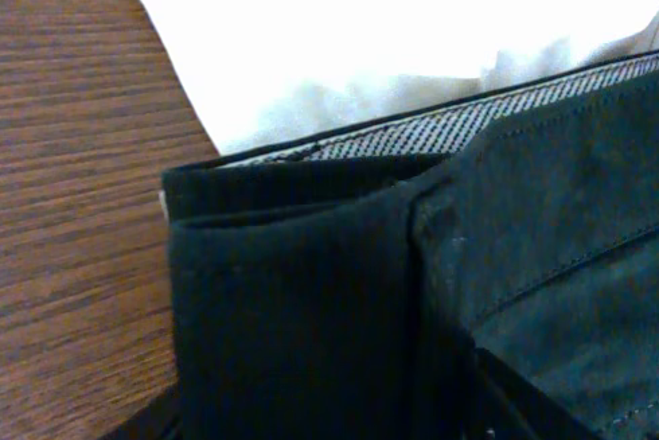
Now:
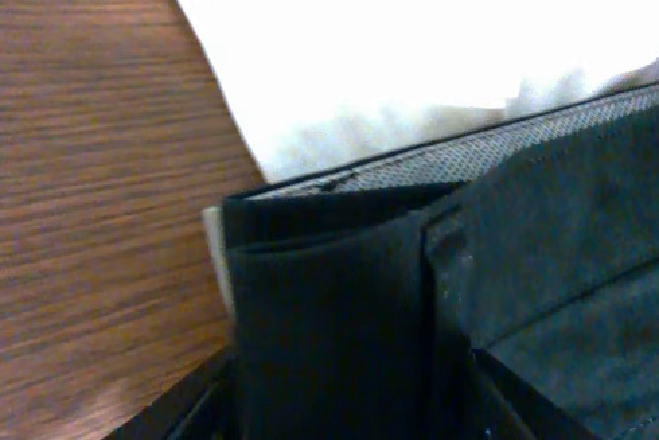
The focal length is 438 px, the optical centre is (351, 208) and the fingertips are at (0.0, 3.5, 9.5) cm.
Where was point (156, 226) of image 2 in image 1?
[102, 208]
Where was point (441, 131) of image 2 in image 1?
[411, 104]
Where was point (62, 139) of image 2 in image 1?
out of view
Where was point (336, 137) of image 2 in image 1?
[298, 113]
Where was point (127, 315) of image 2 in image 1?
[62, 306]
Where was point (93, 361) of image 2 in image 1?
[23, 356]
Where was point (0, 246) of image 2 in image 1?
out of view
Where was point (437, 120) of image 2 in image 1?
[406, 94]
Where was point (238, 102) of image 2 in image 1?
[187, 73]
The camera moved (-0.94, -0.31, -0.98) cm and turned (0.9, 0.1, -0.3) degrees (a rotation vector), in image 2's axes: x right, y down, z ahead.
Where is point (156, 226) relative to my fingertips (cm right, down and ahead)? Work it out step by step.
In image 1: (102, 208)
Lens distortion: small
Corrected for the turn = (102, 208) rotated by (-0.9, -0.1, 0.3) degrees = (101, 214)
Shift in x = 101 - 156 = -55 px
Pixels from centre = 101 - 351 = -250 px
Depth = (focal length * move right - pixels from centre * move ahead) / shift = (438 * (-0.94) - (-250) * (-0.98)) / (-55) = (-411.72 - 245) / (-55) = -656.72 / (-55) = 11.9 cm
Right of the camera = (x - centre x) * depth / focal length = (156 - 351) * 11.9 / 438 = -5.3 cm
Down from the camera = (y - centre y) * depth / focal length = (226 - 208) * 11.9 / 438 = 0.5 cm
From the fingertips = (right, down, depth) - fingertips = (-5.3, 0.5, 11.9) - (0.0, 3.5, 9.5) = (-5.3, -3.0, 2.4) cm
If I closed now, would that point be between the fingertips? no
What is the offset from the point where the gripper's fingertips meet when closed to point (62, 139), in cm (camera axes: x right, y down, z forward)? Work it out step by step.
In image 1: out of view, so can't triangulate
Estimated depth ≈ 10.2 cm
Right of the camera = (x - centre x) * depth / focal length = (62 - 351) * 10.2 / 438 = -6.7 cm
Down from the camera = (y - centre y) * depth / focal length = (139 - 208) * 10.2 / 438 = -1.6 cm
From the fingertips = (right, down, depth) - fingertips = (-6.7, -1.6, 10.2) - (0.0, 3.5, 9.5) = (-6.7, -5.1, 0.7) cm
If I closed now, would that point be between the fingertips? no
